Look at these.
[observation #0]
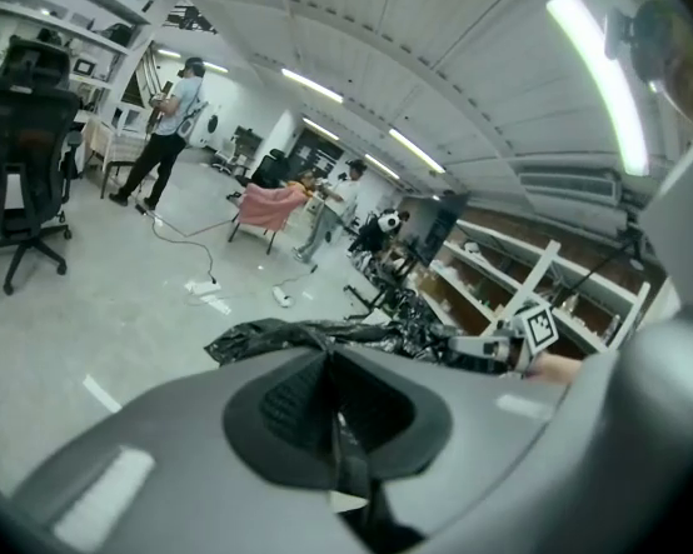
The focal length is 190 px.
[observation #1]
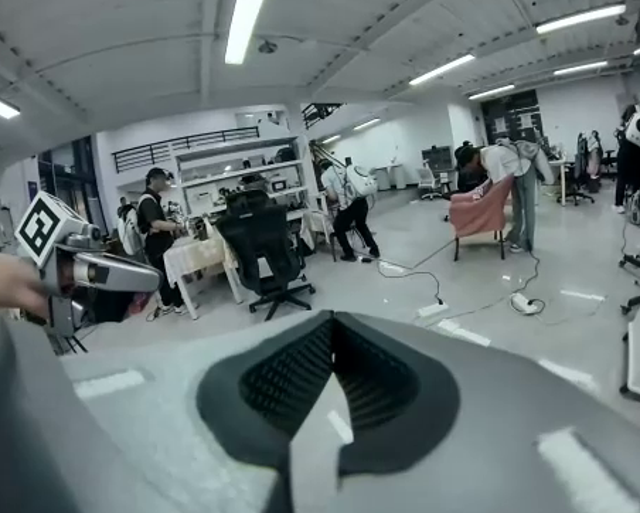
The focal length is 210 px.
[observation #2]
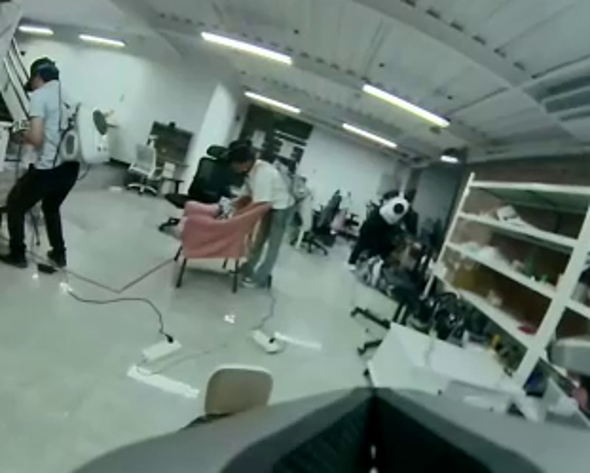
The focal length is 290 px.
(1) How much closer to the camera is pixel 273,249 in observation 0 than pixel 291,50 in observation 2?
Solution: 163 cm
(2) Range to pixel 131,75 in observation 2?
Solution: About 465 cm
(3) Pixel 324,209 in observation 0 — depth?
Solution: About 239 cm
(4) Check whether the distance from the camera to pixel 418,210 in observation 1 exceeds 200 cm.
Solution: Yes
